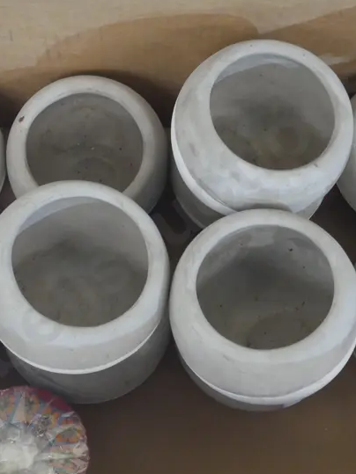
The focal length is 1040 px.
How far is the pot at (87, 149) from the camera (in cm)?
77.6
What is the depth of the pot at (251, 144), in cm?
73.8
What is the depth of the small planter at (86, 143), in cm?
77.6
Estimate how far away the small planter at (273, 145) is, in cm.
73.8
